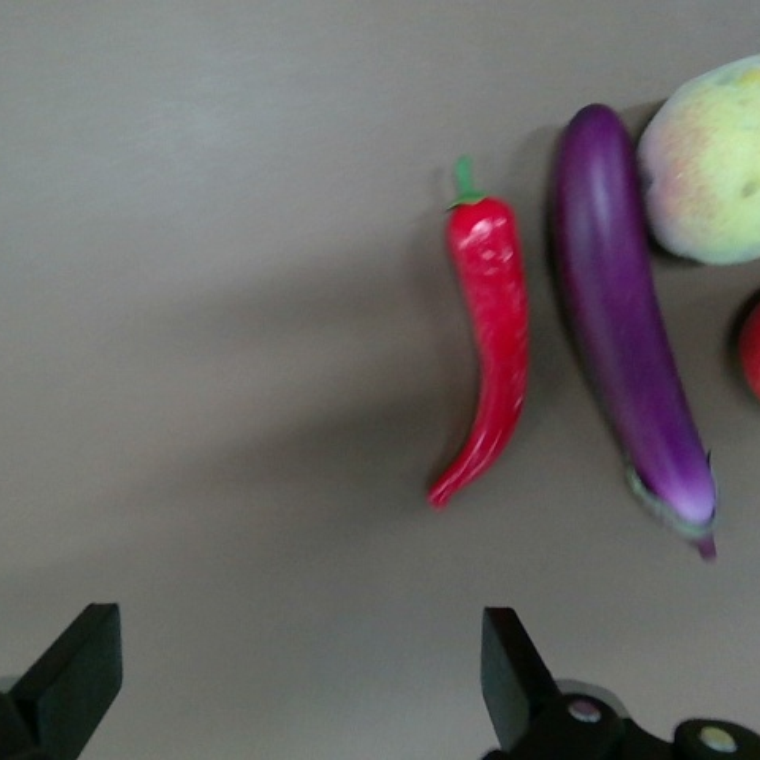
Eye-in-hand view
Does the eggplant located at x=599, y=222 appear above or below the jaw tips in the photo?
above
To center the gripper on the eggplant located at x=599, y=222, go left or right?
right
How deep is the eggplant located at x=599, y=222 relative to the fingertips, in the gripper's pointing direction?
11.4 cm
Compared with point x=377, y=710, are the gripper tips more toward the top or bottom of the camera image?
top
